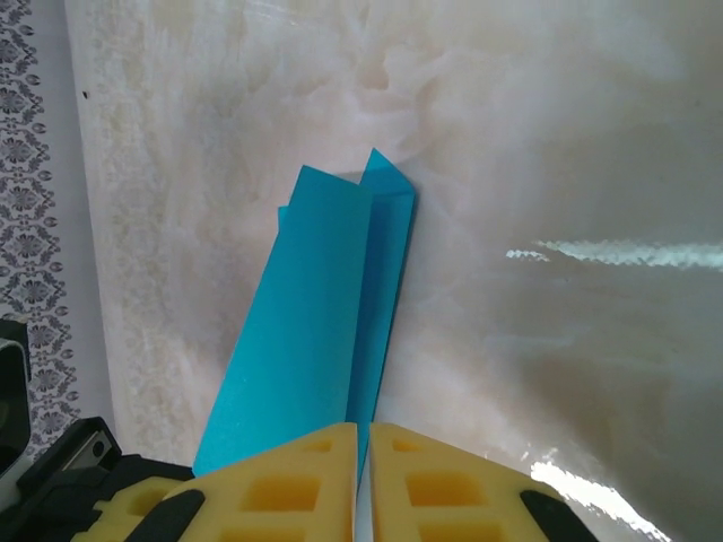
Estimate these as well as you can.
what depth is the paper near (306,328) at
(in millimeters) Format: JSON
=> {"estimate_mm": 114}
how far to strafe and how far to raise or lower to aim at the paper near (306,328)
(in millimeters) Format: JSON Count right and down as positive.
=> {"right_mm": -15, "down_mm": -11}
